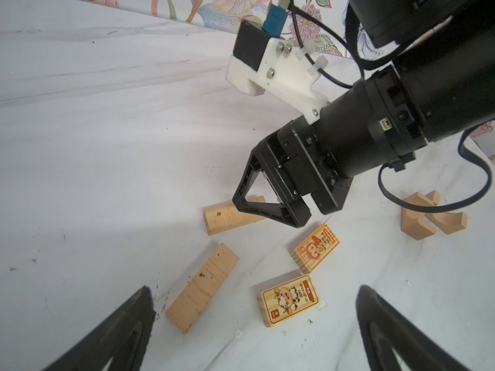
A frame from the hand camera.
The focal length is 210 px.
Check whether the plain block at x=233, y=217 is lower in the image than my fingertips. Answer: No.
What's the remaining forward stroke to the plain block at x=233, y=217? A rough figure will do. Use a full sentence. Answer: The approach-axis offset between the TCP and the plain block at x=233, y=217 is 13 centimetres.
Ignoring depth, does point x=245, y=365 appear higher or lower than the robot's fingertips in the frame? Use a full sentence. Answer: In the frame, point x=245, y=365 appears lower than the robot's fingertips.
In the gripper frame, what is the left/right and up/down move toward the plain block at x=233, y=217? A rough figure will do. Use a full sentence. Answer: The sideways and vertical offset from the gripper's axis to the plain block at x=233, y=217 is 2 centimetres to the left and 5 centimetres down.
